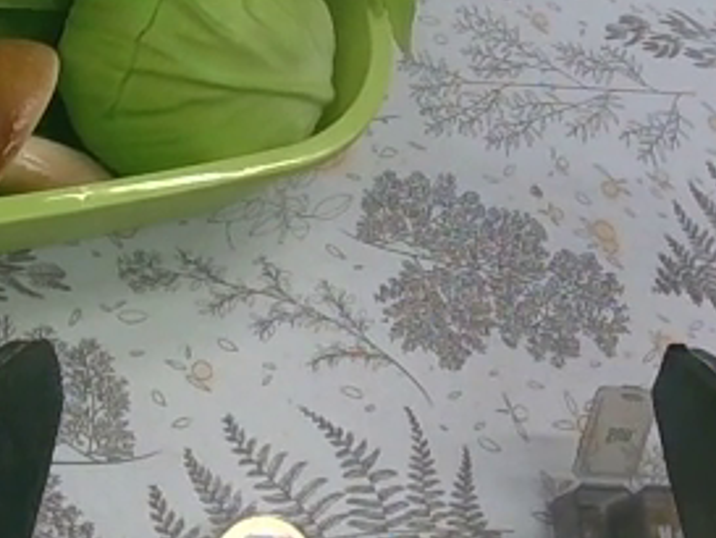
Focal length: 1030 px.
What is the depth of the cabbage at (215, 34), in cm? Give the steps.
Actual span ≈ 9.2 cm
Opposite edges: (63, 66), (325, 11)
Span in the image = sqrt((325 - 63)^2 + (66 - 11)^2) = 268 px
Distance from the camera = focal length * actual span / span in the image = 1030 * 9.2 / 268 = 35.4 cm
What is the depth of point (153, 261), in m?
0.390
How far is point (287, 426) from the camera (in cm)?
38.1
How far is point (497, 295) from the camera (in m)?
0.439
